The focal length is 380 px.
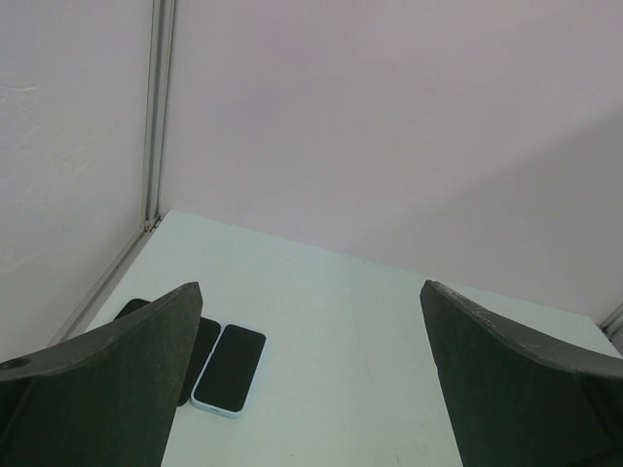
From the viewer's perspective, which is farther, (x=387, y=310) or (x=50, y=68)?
(x=387, y=310)

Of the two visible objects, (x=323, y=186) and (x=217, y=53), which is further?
(x=323, y=186)

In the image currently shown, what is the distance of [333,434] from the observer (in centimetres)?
52.7

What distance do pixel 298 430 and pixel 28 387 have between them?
518mm

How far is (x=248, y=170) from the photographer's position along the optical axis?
788 mm

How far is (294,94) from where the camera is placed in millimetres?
703

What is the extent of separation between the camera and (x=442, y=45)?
0.651 meters

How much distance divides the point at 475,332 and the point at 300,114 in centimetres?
67.9

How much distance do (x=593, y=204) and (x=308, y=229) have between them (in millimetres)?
621

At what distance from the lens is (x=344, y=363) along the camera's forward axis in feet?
2.084

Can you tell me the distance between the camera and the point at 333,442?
518 mm

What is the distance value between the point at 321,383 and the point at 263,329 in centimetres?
13.3

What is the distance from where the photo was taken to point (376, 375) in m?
0.634

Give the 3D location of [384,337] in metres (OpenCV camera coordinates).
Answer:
(0.132, 0.189, 0.713)

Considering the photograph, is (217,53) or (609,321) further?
(609,321)

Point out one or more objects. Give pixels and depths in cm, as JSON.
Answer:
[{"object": "light case", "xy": [230, 368], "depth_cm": 55.5}]

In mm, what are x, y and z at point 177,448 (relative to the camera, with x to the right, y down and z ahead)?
(-166, 255, 455)

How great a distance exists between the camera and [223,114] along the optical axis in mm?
726
